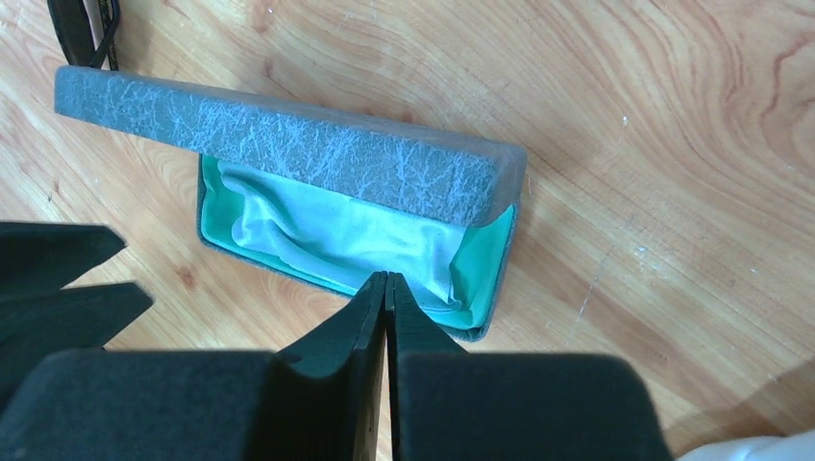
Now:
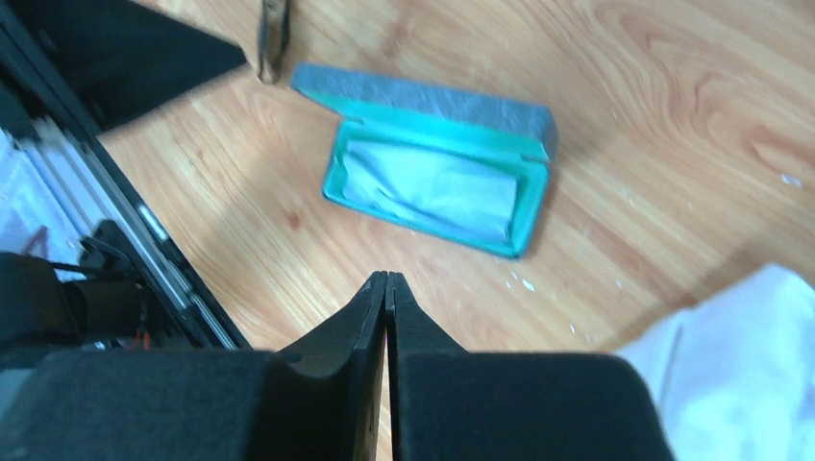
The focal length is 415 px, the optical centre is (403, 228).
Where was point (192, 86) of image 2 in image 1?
moved
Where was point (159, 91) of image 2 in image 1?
moved
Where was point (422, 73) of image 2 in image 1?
[312, 58]
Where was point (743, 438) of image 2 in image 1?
out of view
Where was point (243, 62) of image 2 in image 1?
moved
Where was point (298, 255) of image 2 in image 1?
[202, 323]
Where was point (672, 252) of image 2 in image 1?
[720, 341]
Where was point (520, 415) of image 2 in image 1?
on the gripper
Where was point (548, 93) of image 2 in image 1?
[510, 84]
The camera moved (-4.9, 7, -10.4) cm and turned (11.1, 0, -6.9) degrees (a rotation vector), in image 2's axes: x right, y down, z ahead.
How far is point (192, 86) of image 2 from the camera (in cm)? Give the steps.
Match in image 1: it moved, so can't triangulate
Estimated depth ≈ 20.0 cm
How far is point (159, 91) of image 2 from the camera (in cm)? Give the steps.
Match in image 1: it moved, so can't triangulate
Estimated depth ≈ 19.1 cm
